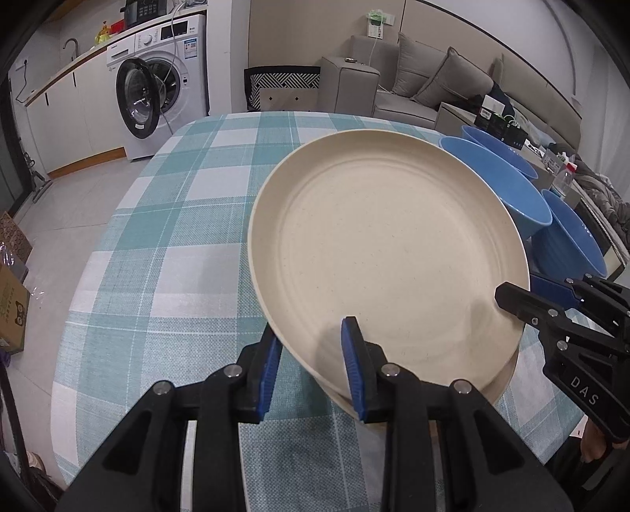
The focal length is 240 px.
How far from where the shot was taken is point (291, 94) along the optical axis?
57.11 inches

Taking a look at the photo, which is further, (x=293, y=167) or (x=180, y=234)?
(x=180, y=234)

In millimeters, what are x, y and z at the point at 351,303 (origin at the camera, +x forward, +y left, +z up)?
(141, -23, -25)

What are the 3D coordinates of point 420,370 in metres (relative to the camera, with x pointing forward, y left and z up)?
(0.120, -0.062, -0.063)

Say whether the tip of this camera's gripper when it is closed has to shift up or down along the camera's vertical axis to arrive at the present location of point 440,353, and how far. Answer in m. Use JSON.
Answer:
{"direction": "down", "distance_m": 0.021}

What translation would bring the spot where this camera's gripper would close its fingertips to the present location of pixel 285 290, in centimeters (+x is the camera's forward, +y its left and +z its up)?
(0.2, 1.5, 1.9)

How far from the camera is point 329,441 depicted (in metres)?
0.121

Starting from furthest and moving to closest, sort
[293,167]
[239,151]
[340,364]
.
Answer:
[239,151] > [293,167] > [340,364]

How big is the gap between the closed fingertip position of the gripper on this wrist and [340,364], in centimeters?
2.7

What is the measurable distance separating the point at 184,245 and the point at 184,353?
10.7cm

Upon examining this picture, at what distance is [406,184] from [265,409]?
0.177m

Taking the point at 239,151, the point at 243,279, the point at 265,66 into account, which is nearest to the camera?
the point at 243,279

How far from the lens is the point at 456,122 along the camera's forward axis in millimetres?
659

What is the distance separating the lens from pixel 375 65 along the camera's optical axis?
46.03 inches

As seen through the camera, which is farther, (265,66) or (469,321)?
(265,66)

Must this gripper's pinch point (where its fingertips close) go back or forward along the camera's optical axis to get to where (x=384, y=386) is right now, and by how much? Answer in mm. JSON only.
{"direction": "back", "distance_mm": 60}

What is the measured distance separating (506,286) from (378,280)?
91 mm

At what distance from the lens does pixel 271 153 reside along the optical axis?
330 millimetres

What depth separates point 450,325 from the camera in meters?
0.136

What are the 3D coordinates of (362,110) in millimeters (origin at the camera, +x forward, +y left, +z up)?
(931, -226, 688)

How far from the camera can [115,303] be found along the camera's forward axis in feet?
0.522

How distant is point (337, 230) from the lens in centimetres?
15.5

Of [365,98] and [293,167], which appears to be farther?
[365,98]

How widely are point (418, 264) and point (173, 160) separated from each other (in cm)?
36.7

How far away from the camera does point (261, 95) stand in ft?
4.687

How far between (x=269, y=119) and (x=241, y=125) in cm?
6.0

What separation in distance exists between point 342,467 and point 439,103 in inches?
63.66
